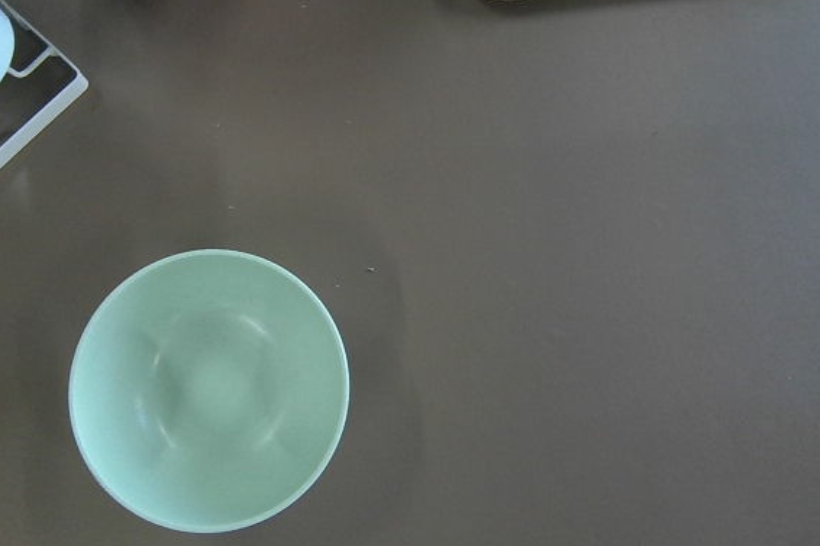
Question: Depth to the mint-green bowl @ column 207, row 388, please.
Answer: It's roughly 37.8 cm from the lens.

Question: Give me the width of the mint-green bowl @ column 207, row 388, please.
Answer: I'd put it at 13.5 cm.

